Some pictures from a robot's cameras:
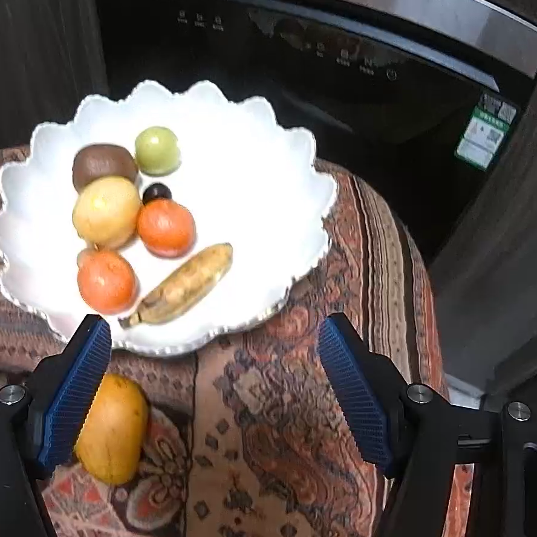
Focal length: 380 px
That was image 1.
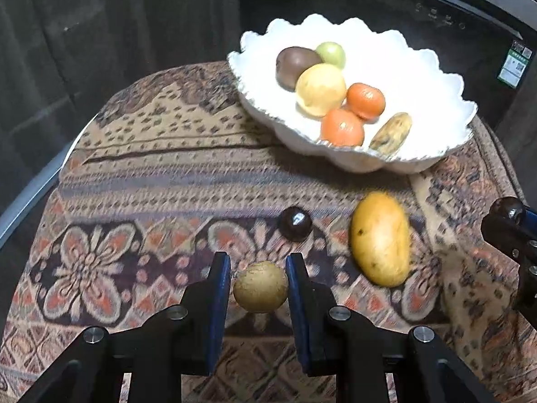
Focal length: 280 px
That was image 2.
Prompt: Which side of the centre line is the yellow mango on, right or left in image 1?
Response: Left

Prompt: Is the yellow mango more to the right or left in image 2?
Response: Right

